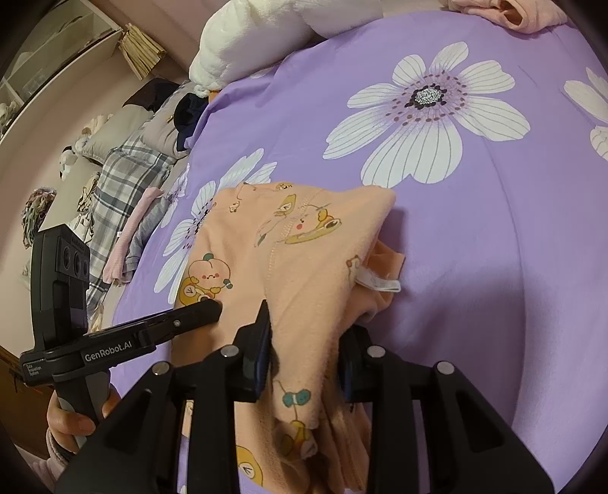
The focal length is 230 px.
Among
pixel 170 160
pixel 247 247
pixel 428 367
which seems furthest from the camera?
pixel 170 160

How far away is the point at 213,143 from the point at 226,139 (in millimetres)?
35

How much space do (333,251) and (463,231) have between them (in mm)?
85

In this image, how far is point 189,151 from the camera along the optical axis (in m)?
0.716

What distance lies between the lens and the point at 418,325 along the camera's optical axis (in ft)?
0.362

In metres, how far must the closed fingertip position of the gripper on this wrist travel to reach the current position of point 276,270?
0.031

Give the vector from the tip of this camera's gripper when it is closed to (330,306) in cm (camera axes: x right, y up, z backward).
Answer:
(0.8, 1.5, 4.2)

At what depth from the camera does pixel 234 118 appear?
44.1cm

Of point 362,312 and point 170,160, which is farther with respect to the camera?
point 170,160

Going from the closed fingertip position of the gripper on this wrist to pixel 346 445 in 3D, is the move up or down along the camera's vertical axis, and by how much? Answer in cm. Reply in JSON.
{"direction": "down", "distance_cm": 4.3}

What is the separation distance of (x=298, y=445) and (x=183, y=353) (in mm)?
140

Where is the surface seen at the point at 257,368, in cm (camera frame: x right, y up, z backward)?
(-1.7, -4.1, -7.2)

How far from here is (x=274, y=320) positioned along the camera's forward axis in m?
0.098

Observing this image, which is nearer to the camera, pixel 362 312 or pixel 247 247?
pixel 362 312

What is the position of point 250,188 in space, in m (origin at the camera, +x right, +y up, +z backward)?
(-0.052, 0.058, -0.214)

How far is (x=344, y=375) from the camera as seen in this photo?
7.1 cm

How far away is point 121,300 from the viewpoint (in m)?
0.439

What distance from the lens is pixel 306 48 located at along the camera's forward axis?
34.1cm

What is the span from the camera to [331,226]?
123 mm

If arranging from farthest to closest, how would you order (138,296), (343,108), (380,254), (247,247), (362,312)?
1. (138,296)
2. (343,108)
3. (247,247)
4. (380,254)
5. (362,312)

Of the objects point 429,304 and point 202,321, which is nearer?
point 429,304

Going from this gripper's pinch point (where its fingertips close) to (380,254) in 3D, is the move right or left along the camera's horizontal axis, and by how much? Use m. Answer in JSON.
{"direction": "right", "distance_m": 0.044}

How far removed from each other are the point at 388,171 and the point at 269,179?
0.147 metres

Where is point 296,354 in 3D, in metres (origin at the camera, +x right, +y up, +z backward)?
(-0.003, -0.038, -0.079)

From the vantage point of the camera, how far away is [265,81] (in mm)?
396

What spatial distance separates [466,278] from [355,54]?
386 mm

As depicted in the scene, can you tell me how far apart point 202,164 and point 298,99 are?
0.240 m
